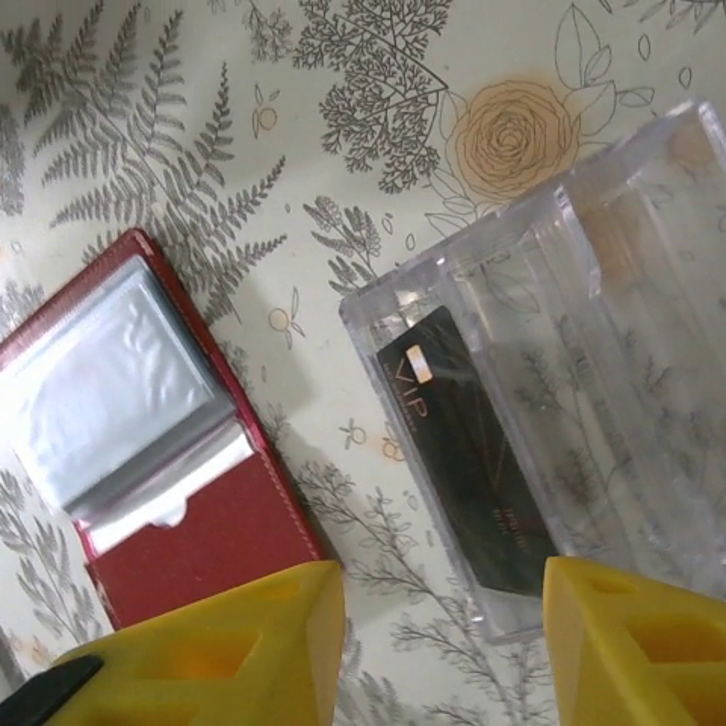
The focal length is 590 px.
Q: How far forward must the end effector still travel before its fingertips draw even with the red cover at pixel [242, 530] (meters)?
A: The red cover: 0.105m.
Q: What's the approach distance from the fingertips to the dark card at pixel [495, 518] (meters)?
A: Estimated 0.063m.
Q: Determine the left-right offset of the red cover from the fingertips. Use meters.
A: Something like 0.074m left.
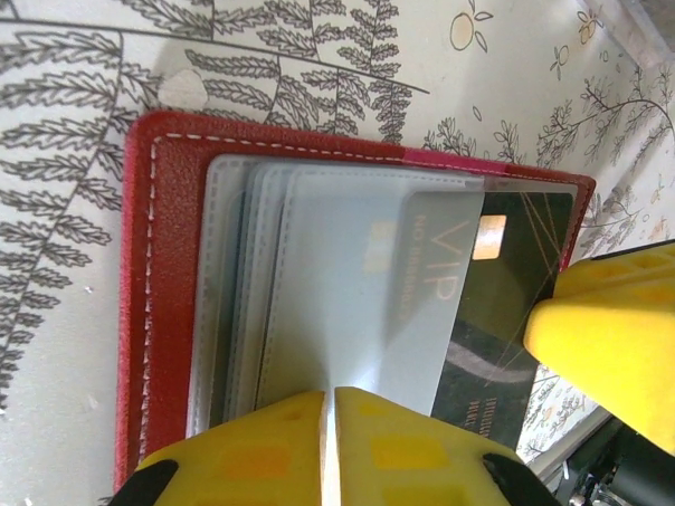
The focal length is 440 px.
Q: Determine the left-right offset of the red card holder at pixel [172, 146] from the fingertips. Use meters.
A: Something like 0.024m left.
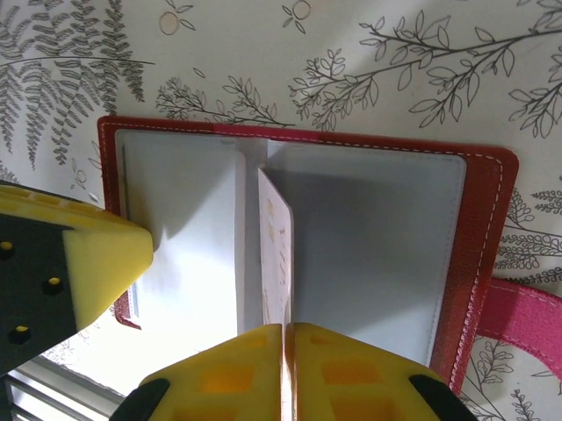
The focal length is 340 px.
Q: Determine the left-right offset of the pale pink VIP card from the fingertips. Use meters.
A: Something like 0.003m left.
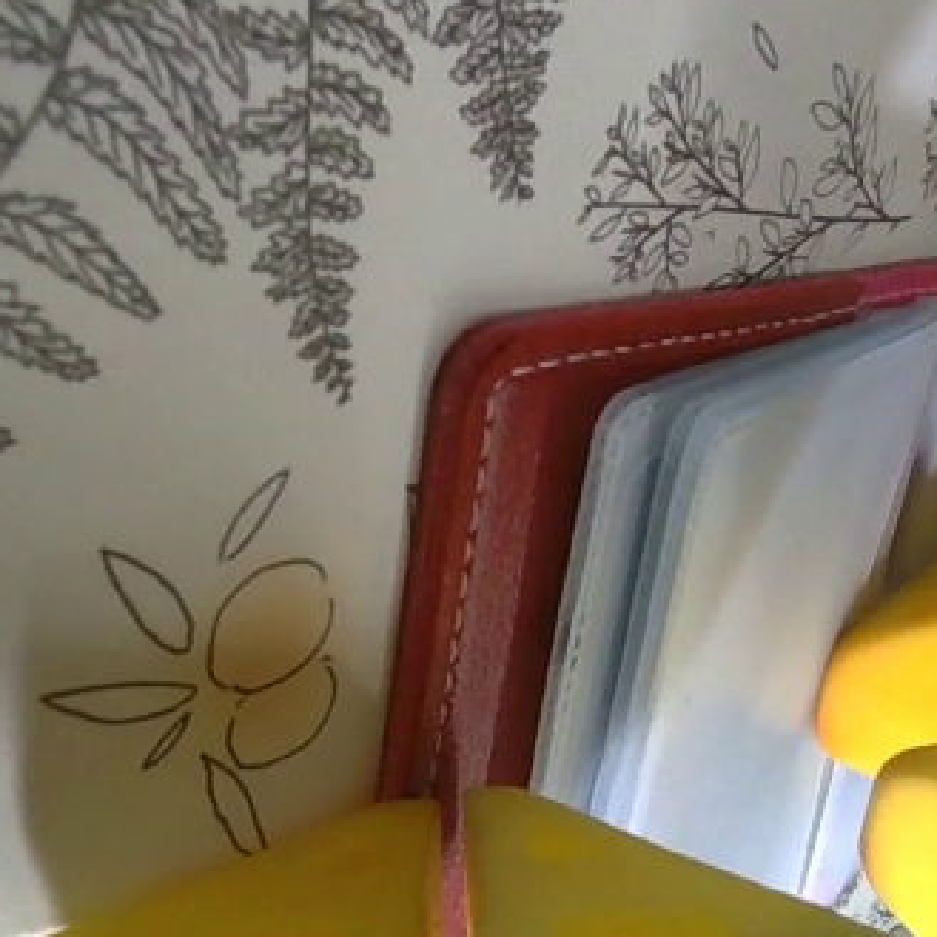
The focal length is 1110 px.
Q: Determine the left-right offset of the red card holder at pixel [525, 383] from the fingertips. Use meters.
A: Something like 0.005m right.
